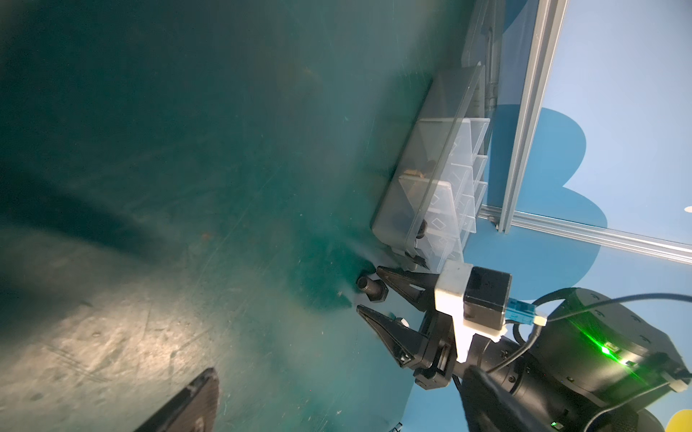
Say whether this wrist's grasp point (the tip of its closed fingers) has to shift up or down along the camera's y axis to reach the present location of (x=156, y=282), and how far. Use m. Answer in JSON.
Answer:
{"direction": "up", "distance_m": 0.026}

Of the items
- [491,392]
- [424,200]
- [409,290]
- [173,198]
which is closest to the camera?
[491,392]

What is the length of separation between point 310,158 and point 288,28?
0.065 meters

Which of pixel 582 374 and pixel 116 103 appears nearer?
pixel 116 103

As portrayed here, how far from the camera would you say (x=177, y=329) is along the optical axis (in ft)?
0.405

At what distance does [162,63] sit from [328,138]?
0.096 meters

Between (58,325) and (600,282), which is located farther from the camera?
(600,282)

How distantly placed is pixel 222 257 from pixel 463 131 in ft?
0.781

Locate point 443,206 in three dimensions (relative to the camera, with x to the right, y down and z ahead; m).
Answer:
(0.111, -0.018, 0.266)

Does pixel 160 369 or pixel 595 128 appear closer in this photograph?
pixel 160 369

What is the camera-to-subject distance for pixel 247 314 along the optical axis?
0.511 feet

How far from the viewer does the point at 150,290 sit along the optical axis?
109mm

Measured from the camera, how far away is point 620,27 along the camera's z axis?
0.323 meters

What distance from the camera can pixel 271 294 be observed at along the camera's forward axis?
16.7cm

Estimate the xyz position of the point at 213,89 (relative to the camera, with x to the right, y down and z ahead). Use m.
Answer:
(-0.056, -0.055, 0.106)

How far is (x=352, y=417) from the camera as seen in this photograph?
0.370m

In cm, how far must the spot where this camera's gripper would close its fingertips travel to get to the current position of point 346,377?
25.0

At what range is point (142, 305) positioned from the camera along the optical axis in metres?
0.108

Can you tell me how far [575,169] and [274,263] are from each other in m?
0.672

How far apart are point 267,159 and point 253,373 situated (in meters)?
0.144

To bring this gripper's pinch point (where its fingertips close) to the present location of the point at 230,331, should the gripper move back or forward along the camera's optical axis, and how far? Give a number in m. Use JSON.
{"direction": "forward", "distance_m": 0.054}

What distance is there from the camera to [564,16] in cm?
30.3

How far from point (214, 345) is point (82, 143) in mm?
113

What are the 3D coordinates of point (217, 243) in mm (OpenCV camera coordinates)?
(-66, 9, 127)

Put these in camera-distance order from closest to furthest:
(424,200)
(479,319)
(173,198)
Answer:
(173,198) → (479,319) → (424,200)

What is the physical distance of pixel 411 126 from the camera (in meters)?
0.258

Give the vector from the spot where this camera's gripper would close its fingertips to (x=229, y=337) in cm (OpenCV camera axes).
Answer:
(-7.1, 1.5, 5.5)
